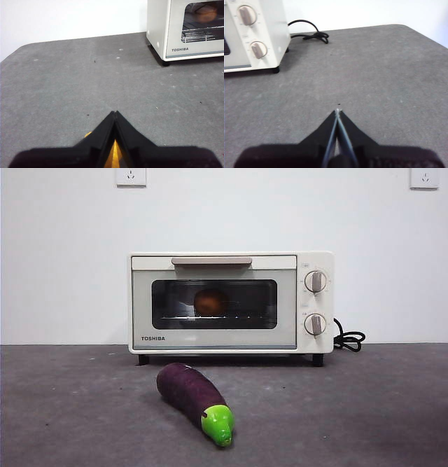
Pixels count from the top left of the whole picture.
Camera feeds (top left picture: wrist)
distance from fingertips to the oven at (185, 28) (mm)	334
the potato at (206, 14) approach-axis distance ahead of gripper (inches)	11.1
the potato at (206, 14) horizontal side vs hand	right
